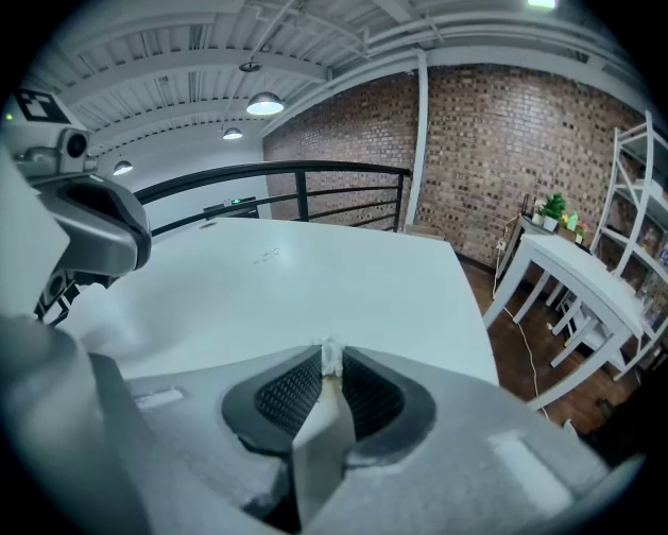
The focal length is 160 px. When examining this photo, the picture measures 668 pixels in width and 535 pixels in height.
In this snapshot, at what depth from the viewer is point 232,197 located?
15.239ft

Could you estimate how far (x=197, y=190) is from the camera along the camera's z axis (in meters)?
3.74

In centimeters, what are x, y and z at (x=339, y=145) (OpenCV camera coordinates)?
(9.1, -212.1, 242.5)

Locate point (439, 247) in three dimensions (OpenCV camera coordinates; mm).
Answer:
(199, -37, 273)

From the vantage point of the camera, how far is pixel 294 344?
0.409ft

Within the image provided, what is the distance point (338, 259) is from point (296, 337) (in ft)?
0.45

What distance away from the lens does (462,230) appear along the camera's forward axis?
1585 millimetres

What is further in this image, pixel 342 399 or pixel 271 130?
pixel 271 130

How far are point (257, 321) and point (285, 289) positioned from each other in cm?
5.2

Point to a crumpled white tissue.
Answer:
(332,357)

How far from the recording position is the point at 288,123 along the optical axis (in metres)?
3.15

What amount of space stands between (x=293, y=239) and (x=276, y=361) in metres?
0.26

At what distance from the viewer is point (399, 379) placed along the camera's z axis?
0.06m

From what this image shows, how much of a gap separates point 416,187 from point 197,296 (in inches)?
85.68

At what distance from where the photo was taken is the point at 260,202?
926 millimetres

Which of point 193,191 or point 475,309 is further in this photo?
point 193,191

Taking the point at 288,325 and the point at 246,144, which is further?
the point at 246,144

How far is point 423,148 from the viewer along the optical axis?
1.45 m
